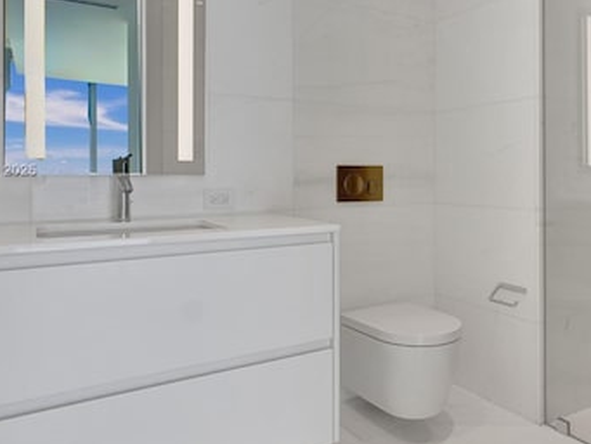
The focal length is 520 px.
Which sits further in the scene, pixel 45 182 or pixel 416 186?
pixel 416 186

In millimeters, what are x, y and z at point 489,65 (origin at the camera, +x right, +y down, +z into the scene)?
(836, -675, 2093)

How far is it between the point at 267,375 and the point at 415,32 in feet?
5.57

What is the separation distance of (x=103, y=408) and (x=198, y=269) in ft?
1.23

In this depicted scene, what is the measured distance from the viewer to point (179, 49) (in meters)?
1.89

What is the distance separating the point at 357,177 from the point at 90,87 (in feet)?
3.60

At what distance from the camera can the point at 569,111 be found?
72.2 inches

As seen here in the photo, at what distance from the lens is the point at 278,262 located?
1538mm

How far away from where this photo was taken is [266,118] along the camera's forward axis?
6.83 ft

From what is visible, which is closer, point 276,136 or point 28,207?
point 28,207

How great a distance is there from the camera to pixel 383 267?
2376 millimetres

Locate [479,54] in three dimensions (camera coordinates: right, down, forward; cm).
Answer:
(81, -74, 215)

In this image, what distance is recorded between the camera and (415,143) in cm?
241

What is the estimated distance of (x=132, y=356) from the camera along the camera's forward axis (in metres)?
1.36

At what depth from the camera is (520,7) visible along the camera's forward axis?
1.92m

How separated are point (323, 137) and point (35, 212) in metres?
1.08

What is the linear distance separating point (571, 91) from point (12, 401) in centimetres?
195

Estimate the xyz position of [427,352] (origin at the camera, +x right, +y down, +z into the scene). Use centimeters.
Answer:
(47, 46, 183)

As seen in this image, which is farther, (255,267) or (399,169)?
(399,169)

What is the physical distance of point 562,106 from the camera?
1.85 metres

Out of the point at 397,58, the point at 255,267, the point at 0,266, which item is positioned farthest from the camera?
the point at 397,58

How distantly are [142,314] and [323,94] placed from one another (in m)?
1.23

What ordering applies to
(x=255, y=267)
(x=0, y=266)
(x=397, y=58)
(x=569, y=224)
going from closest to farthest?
(x=0, y=266), (x=255, y=267), (x=569, y=224), (x=397, y=58)
